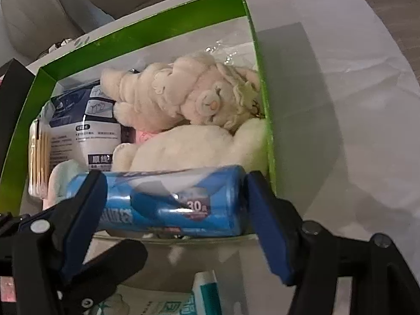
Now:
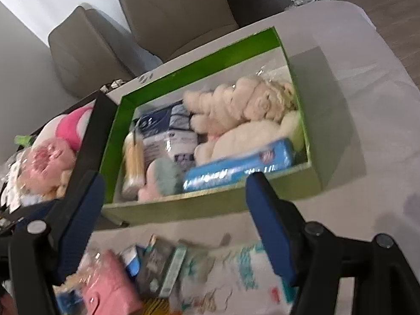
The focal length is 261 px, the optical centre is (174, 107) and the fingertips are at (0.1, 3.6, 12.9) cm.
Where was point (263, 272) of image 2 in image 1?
out of view
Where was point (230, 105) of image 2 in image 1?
[161, 97]
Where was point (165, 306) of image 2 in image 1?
out of view
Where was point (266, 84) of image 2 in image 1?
[218, 71]
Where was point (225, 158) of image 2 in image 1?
[147, 176]
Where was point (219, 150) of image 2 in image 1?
[141, 161]
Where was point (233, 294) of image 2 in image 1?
out of view
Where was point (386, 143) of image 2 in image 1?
[383, 180]
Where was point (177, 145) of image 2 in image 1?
[92, 141]
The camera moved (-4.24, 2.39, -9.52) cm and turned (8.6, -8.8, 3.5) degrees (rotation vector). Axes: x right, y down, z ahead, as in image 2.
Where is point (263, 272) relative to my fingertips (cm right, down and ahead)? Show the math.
In image 1: out of view, so can't triangulate
Estimated depth ≈ 18.6 cm
Right of the camera ≈ 7.8 cm
Down from the camera ≈ 14.5 cm
Offset = (right, down, depth) − fingertips = (7.8, 14.5, 18.6) − (0.1, 3.6, 12.9) = (7.7, 10.9, 5.7) cm
Between the fingers? no
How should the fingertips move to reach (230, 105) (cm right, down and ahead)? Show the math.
In image 1: (161, 97)
Lens distortion: small
Corrected for the turn = (161, 97) rotated by (-8.6, 8.8, -3.5) degrees = (202, 136)
Shift in y = 136 − 105 = 31 px
Pixels from centre = 136 − 107 = 29 px
Depth = (focal length × move down − pixels from centre × move ahead) / shift = (261 × 2.39 − 29 × (-9.52)) / 31 = (623.79 − (-276.08)) / 31 = 899.87 / 31 = 29.0 cm
Right of the camera = (x − centre x) × depth / focal length = (230 − 174) × 29.0 / 261 = 6.2 cm
Down from the camera = (y − centre y) × depth / focal length = (105 − 107) × 29.0 / 261 = -0.2 cm
Offset = (right, down, depth) − fingertips = (6.2, -0.2, 29.0) − (0.1, 3.6, 12.9) = (6.1, -3.8, 16.1) cm
Between the fingers? no
